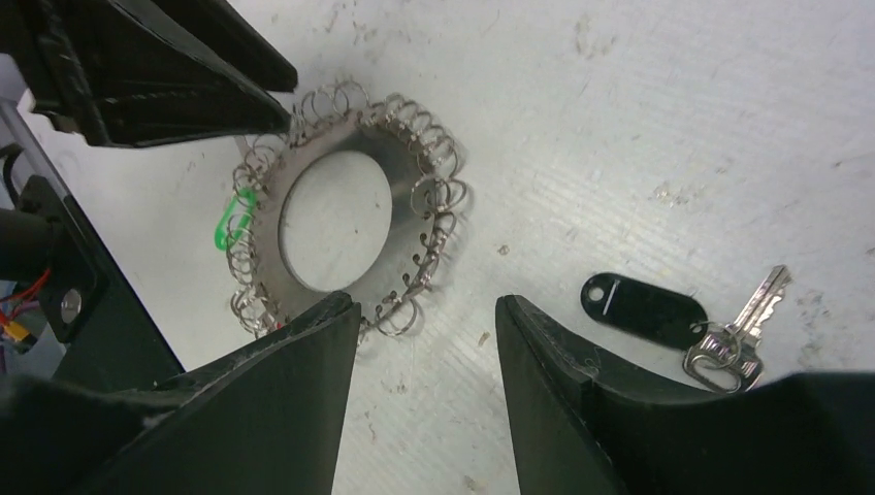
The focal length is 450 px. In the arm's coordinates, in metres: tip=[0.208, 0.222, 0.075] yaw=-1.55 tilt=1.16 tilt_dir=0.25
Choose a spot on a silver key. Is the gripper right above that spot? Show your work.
Silver key: at (724, 353)
Spot straight below the gripper: (498, 316)
Offset right in the image ≈ 0.090 m
Offset up in the image ≈ -0.018 m
Image right, in the arm's axes = (cos(yaw), sin(yaw)) = (cos(-1.55), sin(-1.55)) = (0.021, -1.000)
Image up, in the arm's axes = (-sin(yaw), cos(yaw)) = (1.000, 0.021)
Move = offset right × image right + offset up × image up = 0.090 × (0.021, -1.000) + (-0.018) × (1.000, 0.021) = (-0.016, -0.090) m
Target = tip + move = (0.208, 0.222) + (-0.016, -0.090) = (0.192, 0.132) m
Distance to move = √((-0.016)² + (-0.090)²) = 0.091 m
Lined up (within 0.02 m)? 0.091 ≥ 0.02, so no
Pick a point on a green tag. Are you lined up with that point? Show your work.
Green tag: at (226, 239)
Spot straight below the gripper: (498, 316)
Offset right in the image ≈ -0.196 m
Offset up in the image ≈ 0.060 m
Image right, in the arm's axes = (cos(yaw), sin(yaw)) = (cos(-1.55), sin(-1.55)) = (0.021, -1.000)
Image up, in the arm's axes = (-sin(yaw), cos(yaw)) = (1.000, 0.021)
Move = offset right × image right + offset up × image up = -0.196 × (0.021, -1.000) + 0.060 × (1.000, 0.021) = (0.056, 0.197) m
Target = tip + move = (0.208, 0.222) + (0.056, 0.197) = (0.264, 0.419) m
Distance to move = √(0.056² + 0.197²) = 0.205 m
Lined up (within 0.02 m)? 0.205 ≥ 0.02, so no
